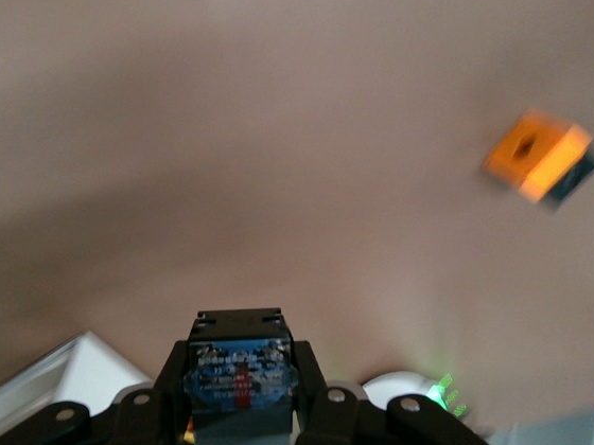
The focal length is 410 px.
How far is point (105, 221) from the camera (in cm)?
49.9
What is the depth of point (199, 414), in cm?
13.2
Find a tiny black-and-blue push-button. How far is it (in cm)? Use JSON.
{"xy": [572, 176], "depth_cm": 45.4}
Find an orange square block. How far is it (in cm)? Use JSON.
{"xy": [541, 158], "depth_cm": 44.7}
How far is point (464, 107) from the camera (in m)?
0.481
